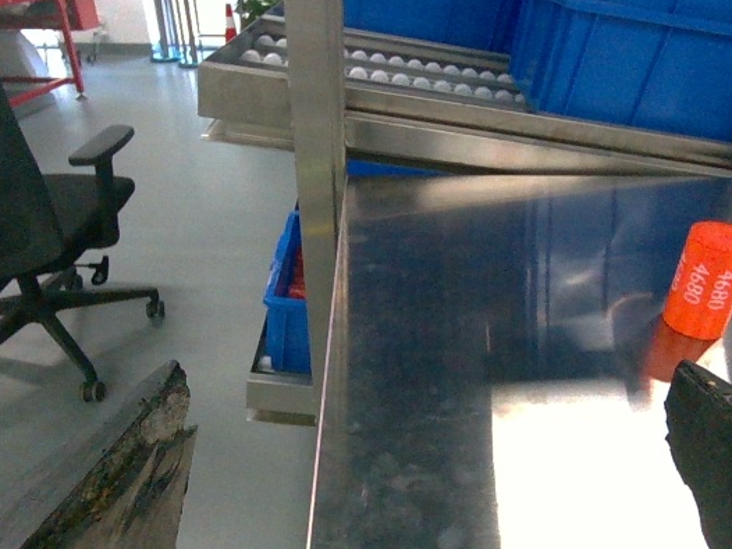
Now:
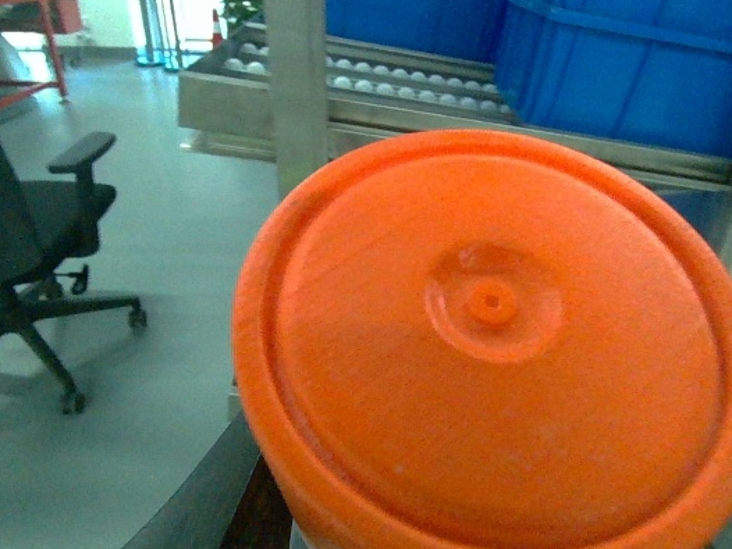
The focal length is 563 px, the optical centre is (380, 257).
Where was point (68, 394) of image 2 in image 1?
[89, 382]
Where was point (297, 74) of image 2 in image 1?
[315, 63]
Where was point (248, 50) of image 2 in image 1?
[265, 42]
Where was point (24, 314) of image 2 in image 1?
[46, 305]
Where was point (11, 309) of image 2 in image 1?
[34, 299]
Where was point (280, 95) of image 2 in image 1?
[299, 84]
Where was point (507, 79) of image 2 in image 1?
[522, 69]
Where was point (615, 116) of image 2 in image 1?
[631, 103]
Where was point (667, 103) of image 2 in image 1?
[683, 90]
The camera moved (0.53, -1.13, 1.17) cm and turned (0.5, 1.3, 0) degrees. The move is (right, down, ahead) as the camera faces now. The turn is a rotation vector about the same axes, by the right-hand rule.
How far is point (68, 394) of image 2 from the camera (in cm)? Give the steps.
Same point in image 1: (89, 382)
Lens distortion: small
Corrected for the turn = (89, 382) rotated by (-0.5, -1.3, 0) degrees = (72, 389)
Disparity in y = 389 - 394 = -5 px, too small to triangulate
Depth by eye ≈ 141.0 cm
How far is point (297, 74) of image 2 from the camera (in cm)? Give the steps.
Same point in image 1: (315, 63)
Lens distortion: small
Corrected for the turn = (315, 63) rotated by (-0.5, -1.3, 0) degrees = (302, 68)
Disparity in y = 68 - 74 = -6 px, too small to triangulate
Depth by eye ≈ 65.4 cm
